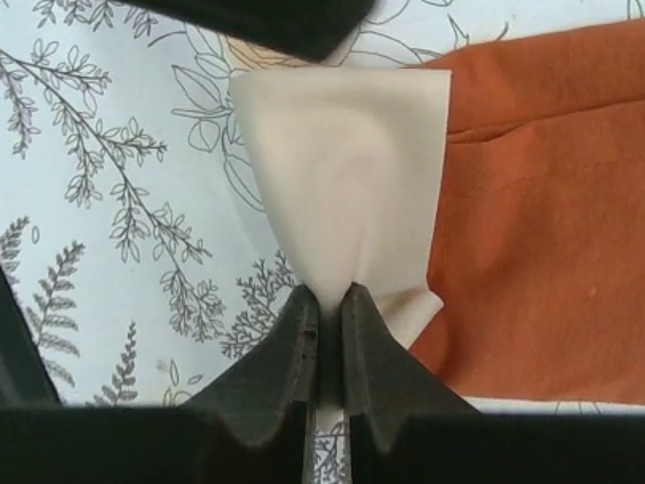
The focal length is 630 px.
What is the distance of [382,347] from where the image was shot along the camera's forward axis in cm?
10.2

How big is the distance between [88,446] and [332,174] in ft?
0.340

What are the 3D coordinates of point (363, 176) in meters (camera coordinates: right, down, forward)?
(0.009, -0.014, 0.134)

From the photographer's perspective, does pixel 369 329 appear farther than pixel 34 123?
No

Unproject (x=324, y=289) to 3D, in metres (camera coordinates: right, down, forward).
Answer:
(0.001, 0.010, 0.135)

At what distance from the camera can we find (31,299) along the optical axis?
0.639 ft

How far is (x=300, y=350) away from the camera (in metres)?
0.102

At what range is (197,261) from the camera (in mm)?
181

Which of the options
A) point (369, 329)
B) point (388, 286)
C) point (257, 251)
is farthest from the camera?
point (257, 251)

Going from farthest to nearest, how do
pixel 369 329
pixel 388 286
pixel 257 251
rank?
pixel 257 251 → pixel 388 286 → pixel 369 329

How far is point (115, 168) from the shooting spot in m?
0.183

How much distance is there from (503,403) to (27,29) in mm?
172

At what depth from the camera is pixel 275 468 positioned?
0.154ft

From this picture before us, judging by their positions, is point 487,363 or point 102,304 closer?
point 487,363

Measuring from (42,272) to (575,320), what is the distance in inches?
6.01

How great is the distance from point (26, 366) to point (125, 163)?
72 mm

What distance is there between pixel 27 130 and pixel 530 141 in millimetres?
144

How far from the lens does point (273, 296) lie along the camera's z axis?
0.177 m

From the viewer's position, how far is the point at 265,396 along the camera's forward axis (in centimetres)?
8.3

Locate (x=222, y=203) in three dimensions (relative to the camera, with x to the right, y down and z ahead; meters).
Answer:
(-0.028, -0.011, 0.177)

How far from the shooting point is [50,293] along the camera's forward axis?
0.193 metres

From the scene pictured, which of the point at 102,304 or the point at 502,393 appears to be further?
the point at 102,304
